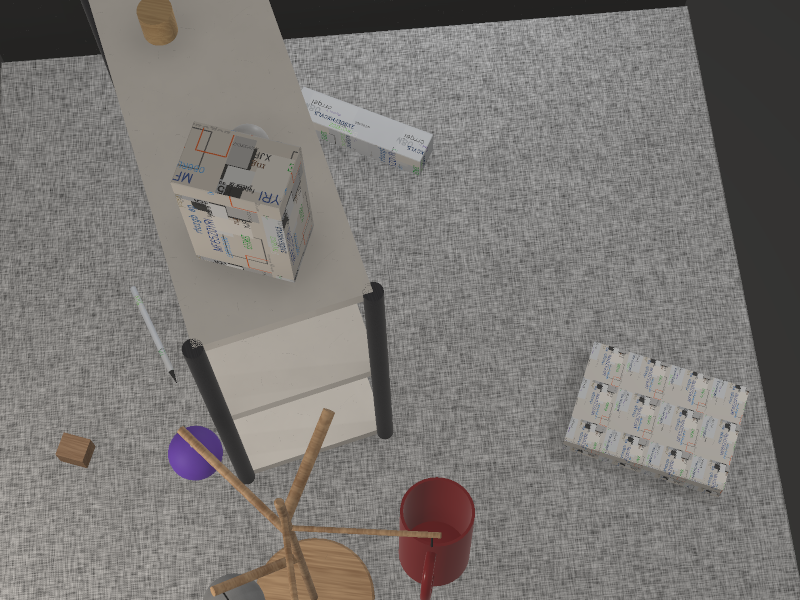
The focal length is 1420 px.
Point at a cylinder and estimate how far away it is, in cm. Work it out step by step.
Position in the image: (157, 21)
Opposite edges: (141, 25), (174, 16)
Apparent size = sqrt((174 - 141)^2 + (25 - 16)^2) = 34 px
Actual size ≈ 3.4 cm
Distance = focal length * actual size / apparent size = 1420 * 3.4 / 34 = 142.0 cm
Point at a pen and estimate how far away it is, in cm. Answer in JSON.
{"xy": [153, 332], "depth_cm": 179.7}
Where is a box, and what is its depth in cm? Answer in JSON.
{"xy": [244, 200], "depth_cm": 120.8}
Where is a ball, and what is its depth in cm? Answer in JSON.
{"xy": [190, 457], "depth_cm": 144.9}
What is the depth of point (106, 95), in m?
1.941
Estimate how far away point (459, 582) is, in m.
1.676
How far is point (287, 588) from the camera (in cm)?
166.3
